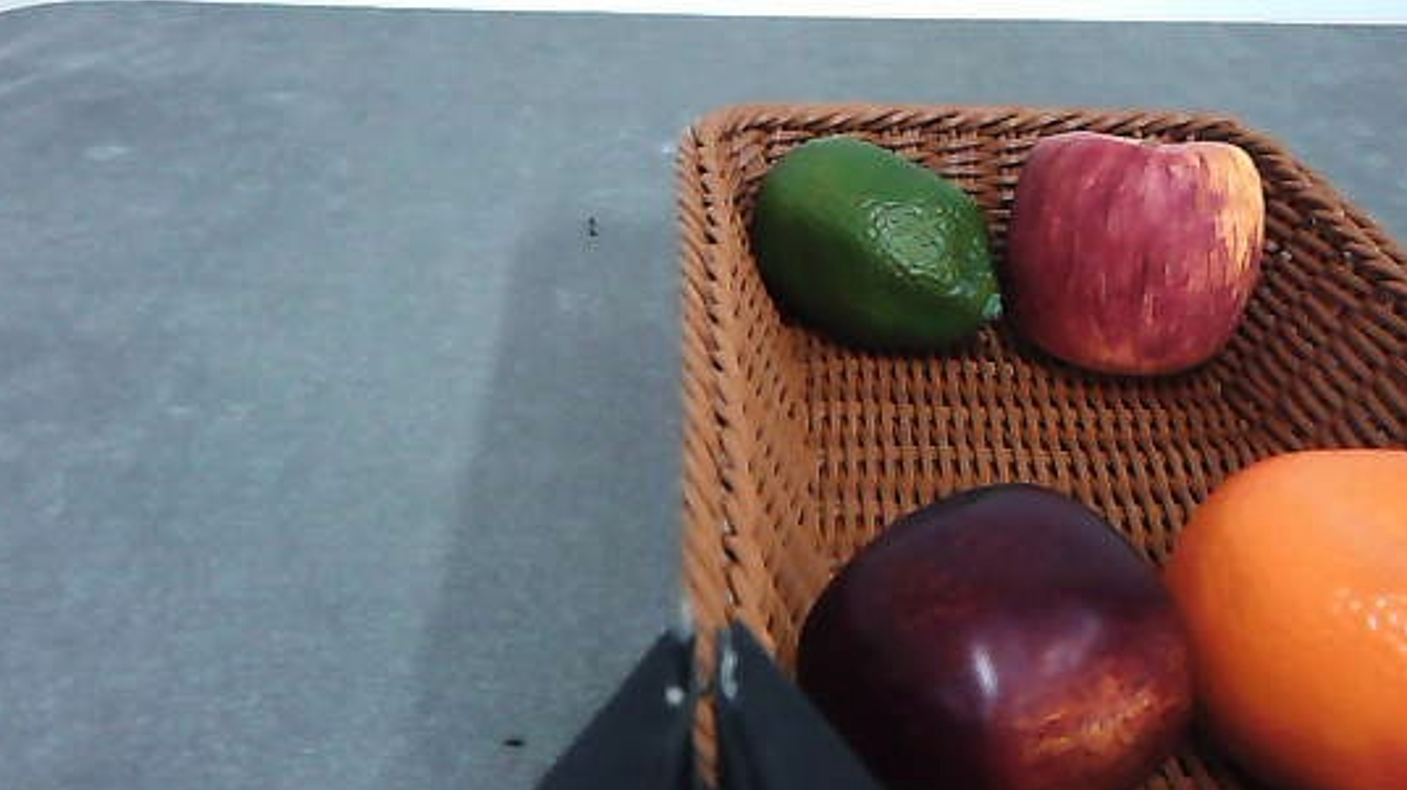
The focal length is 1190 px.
For the orange located at (x=1358, y=623) to get to the green avocado, it must be dragged across the image to the left.
Looking at the image, the green avocado is positioned relative to the orange located at (x=1358, y=623) in this vertical direction: up.
Given the location of the basket located at (x=752, y=431), the move that brings the orange located at (x=1358, y=623) there in camera terms is 0.101 m to the left, 0.030 m up and 0.050 m forward.
The way the red apple must go, vertically in the frame, to land at the orange located at (x=1358, y=623) is down.
